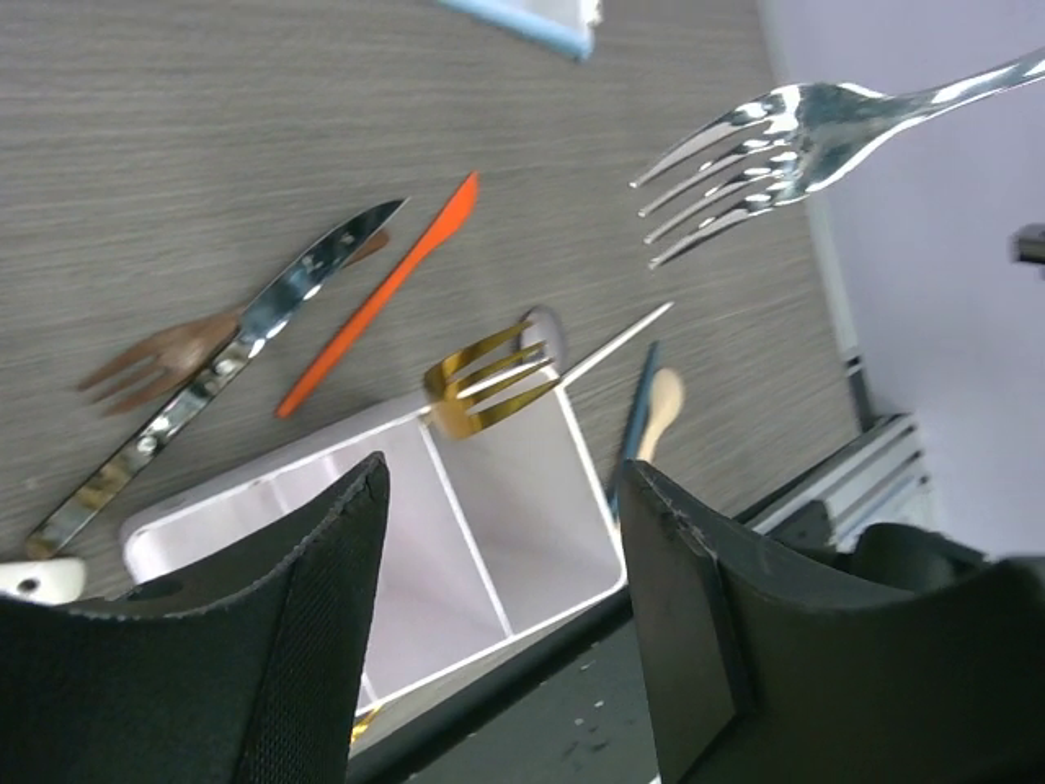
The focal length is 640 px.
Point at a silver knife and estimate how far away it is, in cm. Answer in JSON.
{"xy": [302, 278], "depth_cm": 31.4}
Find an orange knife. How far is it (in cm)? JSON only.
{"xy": [459, 204], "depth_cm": 38.1}
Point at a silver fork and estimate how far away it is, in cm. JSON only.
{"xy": [825, 126], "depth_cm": 23.8}
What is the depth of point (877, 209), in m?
0.652
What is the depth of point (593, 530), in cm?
25.7
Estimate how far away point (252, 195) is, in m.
0.313
